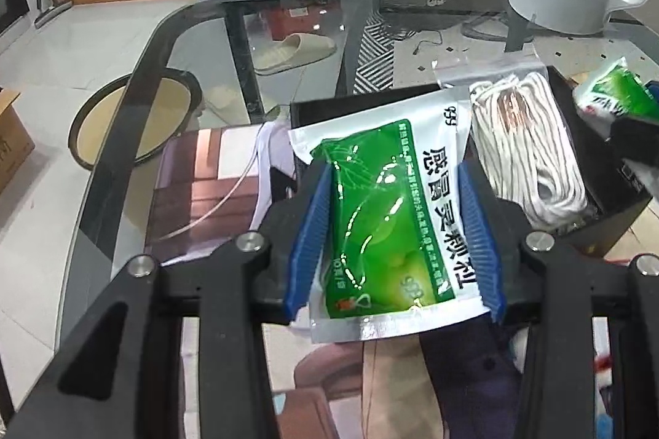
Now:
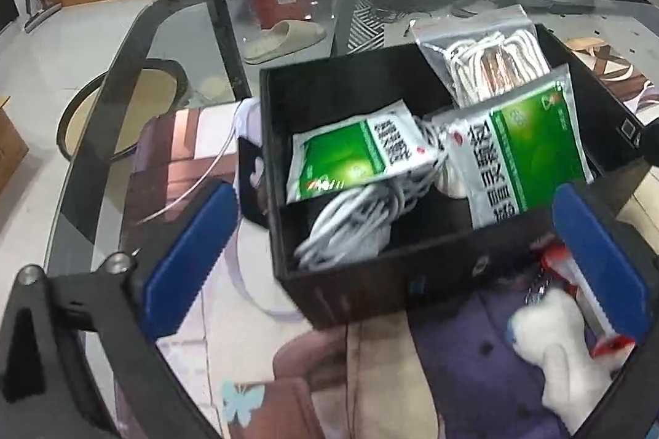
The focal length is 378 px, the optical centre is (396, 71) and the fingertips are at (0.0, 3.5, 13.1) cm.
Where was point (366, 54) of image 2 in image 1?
[388, 91]
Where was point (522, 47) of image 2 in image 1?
[535, 90]
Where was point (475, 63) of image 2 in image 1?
[491, 104]
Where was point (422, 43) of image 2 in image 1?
[442, 84]
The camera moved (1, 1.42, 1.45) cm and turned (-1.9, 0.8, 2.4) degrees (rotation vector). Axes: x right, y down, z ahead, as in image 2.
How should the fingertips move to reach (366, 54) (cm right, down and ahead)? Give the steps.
In image 1: (388, 91)
Lens distortion: small
Corrected for the turn = (388, 91) rotated by (1.9, -0.8, -2.4) degrees = (383, 79)
Disparity in y = 79 − 54 = 25 px
Pixels from centre = 79 − 71 = 8 px
Depth = (focal length × move down − pixels from centre × move ahead) ÷ disparity = (378 × 1.42 − 8 × 1.45) ÷ 25 = (536.76 − 11.6) ÷ 25 = 525.16 ÷ 25 = 21.0 cm
Right of the camera = (x − centre x) × depth ÷ focal length = (366 − 396) × 21.0 ÷ 378 = -1.7 cm
Down from the camera = (y − centre y) × depth ÷ focal length = (54 − 71) × 21.0 ÷ 378 = -0.9 cm
From the fingertips = (right, down, depth) − fingertips = (-1.7, -0.9, 21.0) − (0.0, 3.5, 13.1) = (-1.7, -4.4, 7.9) cm
Between the fingers? no
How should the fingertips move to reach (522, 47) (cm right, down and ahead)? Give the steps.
In image 1: (535, 90)
Lens distortion: small
Corrected for the turn = (535, 90) rotated by (1.9, -0.8, -2.4) degrees = (529, 72)
Disparity in y = 72 − 47 = 25 px
Pixels from centre = 72 − 71 = 1 px
Depth = (focal length × move down − pixels from centre × move ahead) ÷ disparity = (378 × 1.42 − 1 × 1.45) ÷ 25 = (536.76 − 1.45) ÷ 25 = 535.31 ÷ 25 = 21.4 cm
Right of the camera ≈ 7.4 cm
Down from the camera ≈ -1.4 cm
From the fingertips = (right, down, depth) − fingertips = (7.4, -1.4, 21.4) − (0.0, 3.5, 13.1) = (7.4, -4.9, 8.3) cm
Between the fingers? no
